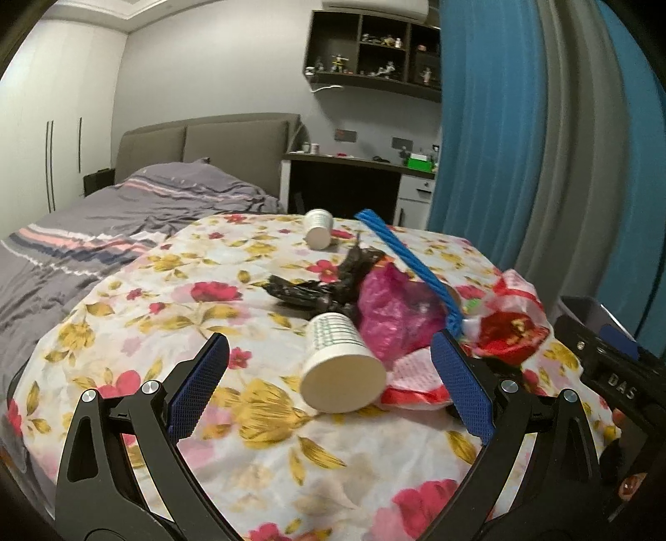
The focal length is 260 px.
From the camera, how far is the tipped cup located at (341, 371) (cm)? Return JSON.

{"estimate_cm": 17.8}

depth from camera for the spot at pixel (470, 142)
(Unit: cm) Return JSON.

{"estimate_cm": 94.9}

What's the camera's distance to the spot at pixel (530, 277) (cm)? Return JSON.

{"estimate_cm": 54.5}

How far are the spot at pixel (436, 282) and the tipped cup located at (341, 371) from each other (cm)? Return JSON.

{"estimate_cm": 12.7}

